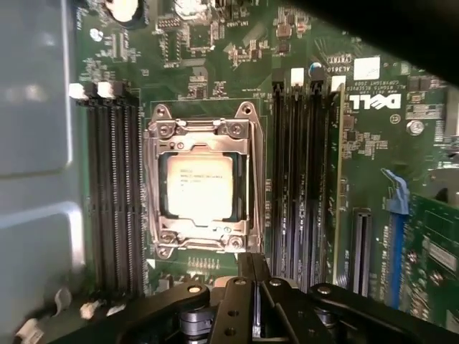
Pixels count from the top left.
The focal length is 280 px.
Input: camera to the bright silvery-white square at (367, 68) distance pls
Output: 15.5 cm from the camera.
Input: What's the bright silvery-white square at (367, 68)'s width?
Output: About 1.4 cm.
